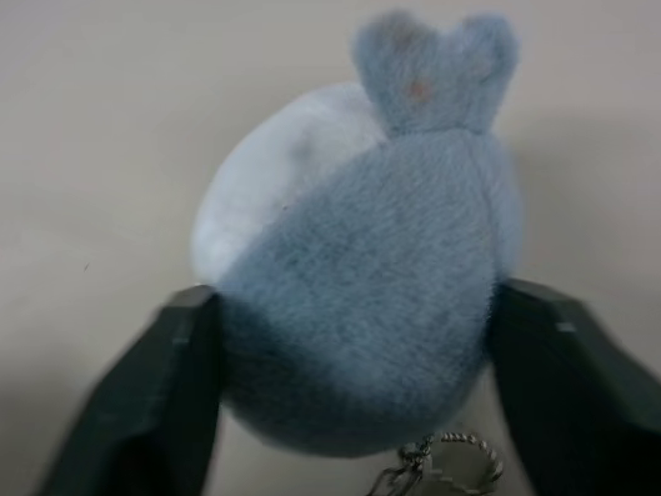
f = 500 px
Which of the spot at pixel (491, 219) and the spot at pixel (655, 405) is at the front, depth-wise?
the spot at pixel (655, 405)
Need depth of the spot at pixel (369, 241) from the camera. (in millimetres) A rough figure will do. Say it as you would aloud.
eighty-five millimetres
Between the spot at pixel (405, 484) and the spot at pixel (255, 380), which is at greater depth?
the spot at pixel (405, 484)
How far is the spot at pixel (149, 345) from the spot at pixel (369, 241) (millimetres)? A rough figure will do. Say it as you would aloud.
thirty-nine millimetres
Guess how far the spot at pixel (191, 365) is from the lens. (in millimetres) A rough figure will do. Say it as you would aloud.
seventy-three millimetres
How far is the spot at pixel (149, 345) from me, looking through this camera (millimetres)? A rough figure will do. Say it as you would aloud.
seventy-two millimetres
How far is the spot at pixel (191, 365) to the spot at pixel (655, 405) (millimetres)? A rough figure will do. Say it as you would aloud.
sixty-four millimetres
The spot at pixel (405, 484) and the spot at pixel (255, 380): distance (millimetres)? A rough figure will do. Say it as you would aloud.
sixty-three millimetres
